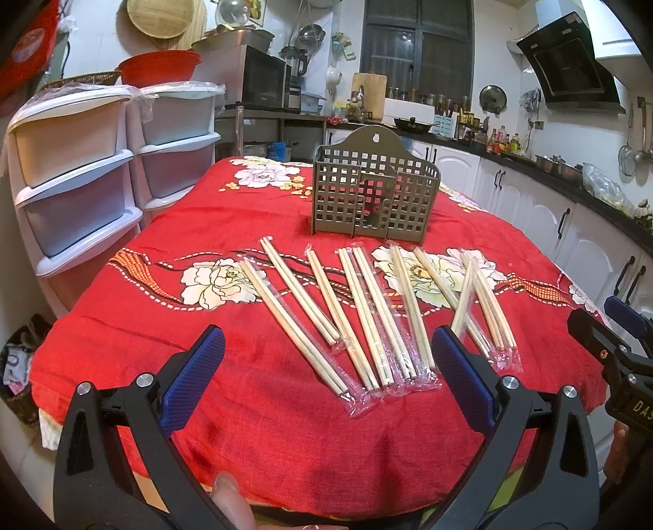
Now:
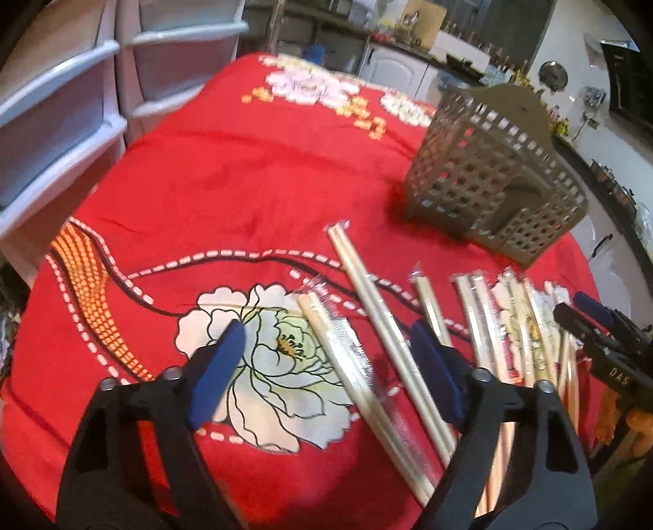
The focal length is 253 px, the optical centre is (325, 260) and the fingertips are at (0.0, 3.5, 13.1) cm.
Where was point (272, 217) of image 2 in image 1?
[234, 240]
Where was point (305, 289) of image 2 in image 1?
[244, 260]
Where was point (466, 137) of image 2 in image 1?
[320, 172]
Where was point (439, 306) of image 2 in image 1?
[321, 262]
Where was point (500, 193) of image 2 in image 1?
[360, 196]
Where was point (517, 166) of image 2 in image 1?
[359, 175]
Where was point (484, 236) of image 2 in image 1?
[369, 229]
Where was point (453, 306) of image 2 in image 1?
[335, 262]
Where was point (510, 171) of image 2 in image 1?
[358, 179]
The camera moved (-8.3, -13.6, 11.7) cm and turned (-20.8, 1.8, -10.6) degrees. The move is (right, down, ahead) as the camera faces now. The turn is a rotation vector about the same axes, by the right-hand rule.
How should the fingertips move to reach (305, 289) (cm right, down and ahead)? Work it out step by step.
Match in image 1: (244, 260)
Lens distortion: small
Corrected for the turn = (244, 260) rotated by (20.8, -1.8, 10.6) degrees = (239, 146)
Parallax in y = 146 - 289 = -143 px
Pixels from centre = 146 - 260 = -114 px
Depth = (focal length * move down - pixels from centre * move ahead) / parallax = (253 * (-13.6) - (-114) * 11.7) / (-143) = (-3440.8 - (-1333.8)) / (-143) = -2107 / (-143) = 14.7 cm
Right of the camera = (x - centre x) * depth / focal length = (305 - 325) * 14.7 / 253 = -1.2 cm
Down from the camera = (y - centre y) * depth / focal length = (289 - 260) * 14.7 / 253 = 1.7 cm
From the fingertips = (right, down, depth) - fingertips = (-1.2, 1.7, 14.7) - (0.0, 3.5, 13.1) = (-1.2, -1.8, 1.6) cm
Is that point where the fingertips would close? no
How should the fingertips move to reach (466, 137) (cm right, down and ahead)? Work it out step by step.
Match in image 1: (320, 172)
Lens distortion: too large to triangulate
Depth by eye ~ 14.2 cm
Right of the camera ~ 9.9 cm
Down from the camera ~ -8.7 cm
From the fingertips = (right, down, depth) - fingertips = (9.9, -8.7, 14.2) - (0.0, 3.5, 13.1) = (9.9, -12.2, 1.1) cm
Is that point where the fingertips would close? no
